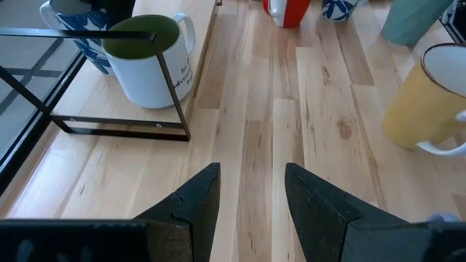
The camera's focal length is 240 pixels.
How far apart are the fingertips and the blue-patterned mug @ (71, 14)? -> 30.3 cm.
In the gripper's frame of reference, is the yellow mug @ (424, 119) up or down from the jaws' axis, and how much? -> Down 2.6 cm.
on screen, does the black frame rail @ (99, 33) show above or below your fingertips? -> Above.
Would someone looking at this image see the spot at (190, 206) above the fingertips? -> No.
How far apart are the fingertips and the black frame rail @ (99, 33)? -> 19.7 cm.
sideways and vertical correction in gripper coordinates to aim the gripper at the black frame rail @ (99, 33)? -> Left 13.2 cm; up 6.8 cm.
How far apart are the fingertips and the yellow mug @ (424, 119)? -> 28.4 cm.
